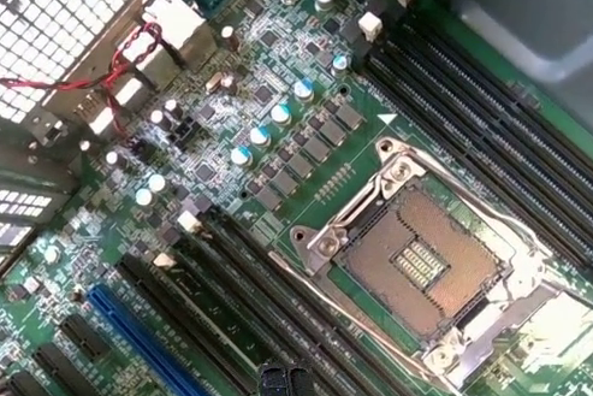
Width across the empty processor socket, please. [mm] around 57 millimetres
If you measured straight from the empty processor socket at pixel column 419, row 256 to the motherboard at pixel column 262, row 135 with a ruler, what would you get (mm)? around 89 millimetres
